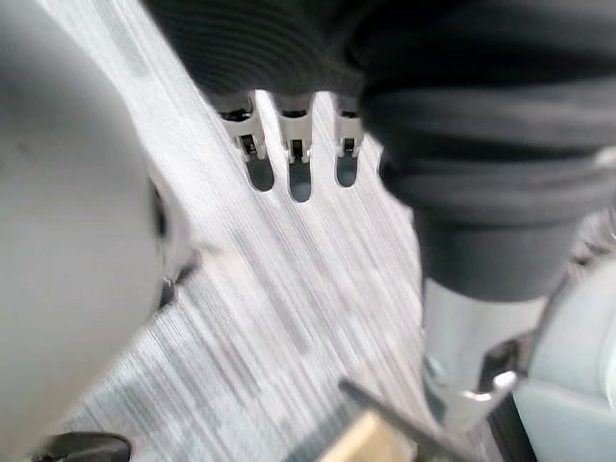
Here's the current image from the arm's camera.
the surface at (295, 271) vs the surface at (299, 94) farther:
The surface at (295, 271)
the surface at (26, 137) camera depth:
11.3 cm
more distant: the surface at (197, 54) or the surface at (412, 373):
The surface at (412, 373)
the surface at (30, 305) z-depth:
11.4 cm
